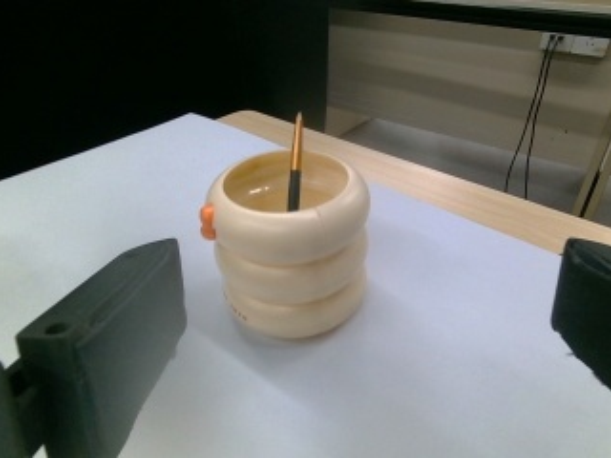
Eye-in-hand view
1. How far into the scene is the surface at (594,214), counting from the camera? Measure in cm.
136.8
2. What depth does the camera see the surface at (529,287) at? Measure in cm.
30.0
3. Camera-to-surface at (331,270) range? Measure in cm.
24.6
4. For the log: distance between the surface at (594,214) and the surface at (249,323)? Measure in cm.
151.4
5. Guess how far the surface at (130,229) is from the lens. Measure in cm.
39.3
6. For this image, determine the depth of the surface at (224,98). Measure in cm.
110.4
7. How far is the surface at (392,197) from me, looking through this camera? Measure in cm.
41.3
